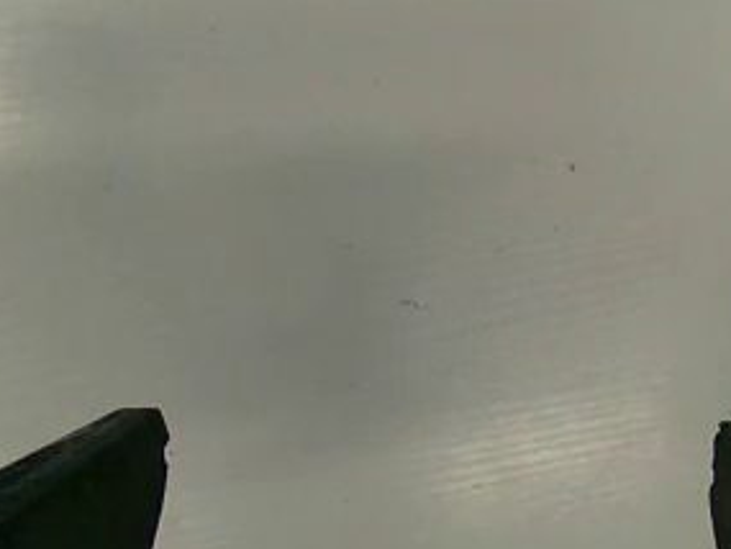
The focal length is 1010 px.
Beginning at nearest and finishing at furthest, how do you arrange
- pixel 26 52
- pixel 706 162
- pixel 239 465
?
pixel 26 52, pixel 239 465, pixel 706 162

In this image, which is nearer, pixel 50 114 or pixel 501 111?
pixel 50 114

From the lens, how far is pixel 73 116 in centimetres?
31.5

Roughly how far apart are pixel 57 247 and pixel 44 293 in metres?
0.015

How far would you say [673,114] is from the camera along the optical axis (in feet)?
1.219

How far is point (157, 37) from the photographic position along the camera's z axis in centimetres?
31.8

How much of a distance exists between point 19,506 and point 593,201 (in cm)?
29.1

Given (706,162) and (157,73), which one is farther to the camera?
(706,162)

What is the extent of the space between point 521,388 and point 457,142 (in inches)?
3.72

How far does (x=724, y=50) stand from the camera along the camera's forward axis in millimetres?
374

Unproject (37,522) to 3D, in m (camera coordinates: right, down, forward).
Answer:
(-0.035, 0.027, 0.111)

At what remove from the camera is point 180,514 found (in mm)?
344

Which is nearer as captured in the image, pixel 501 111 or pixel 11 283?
pixel 11 283

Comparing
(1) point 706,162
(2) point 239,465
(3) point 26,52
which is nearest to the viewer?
(3) point 26,52

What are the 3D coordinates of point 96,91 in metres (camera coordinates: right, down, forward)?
(-0.080, -0.055, 0.316)

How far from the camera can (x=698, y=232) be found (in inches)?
15.08

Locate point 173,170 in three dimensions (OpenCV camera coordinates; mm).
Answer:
(-59, -32, 326)

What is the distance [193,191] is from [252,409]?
0.247 ft

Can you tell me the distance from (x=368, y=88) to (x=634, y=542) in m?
0.211

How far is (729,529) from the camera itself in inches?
5.16

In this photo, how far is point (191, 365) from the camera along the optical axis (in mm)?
337

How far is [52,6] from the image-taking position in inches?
12.17

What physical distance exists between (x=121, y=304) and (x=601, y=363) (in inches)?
6.95
